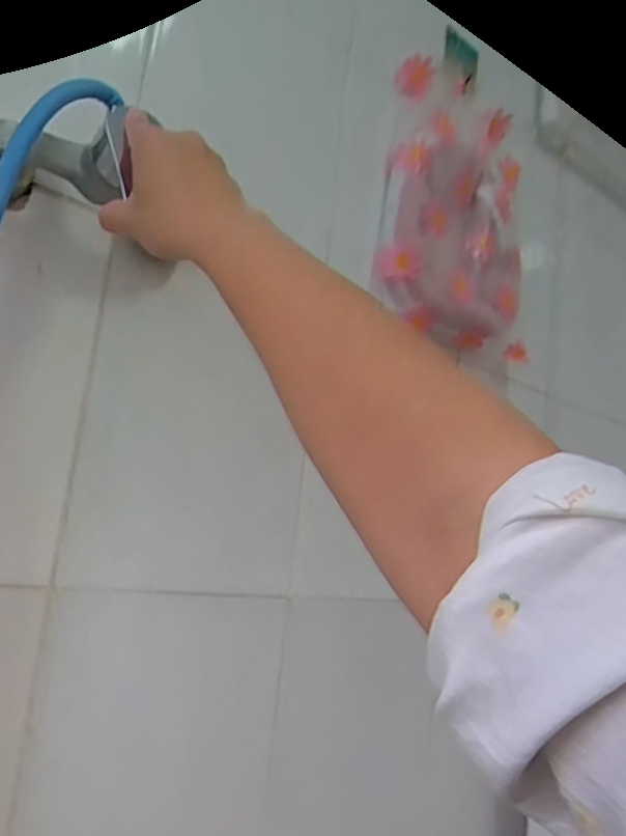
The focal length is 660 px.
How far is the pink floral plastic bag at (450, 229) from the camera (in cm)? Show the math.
Endpoints: (447, 25), (461, 361)
Actual span ≈ 44.9 cm
Span in pixels = √((461 − 447)² + (361 − 25)²) = 336 px
Distance from the camera = focal length × actual span / span in pixels = 660 × 44.9 / 336 = 88.2 cm
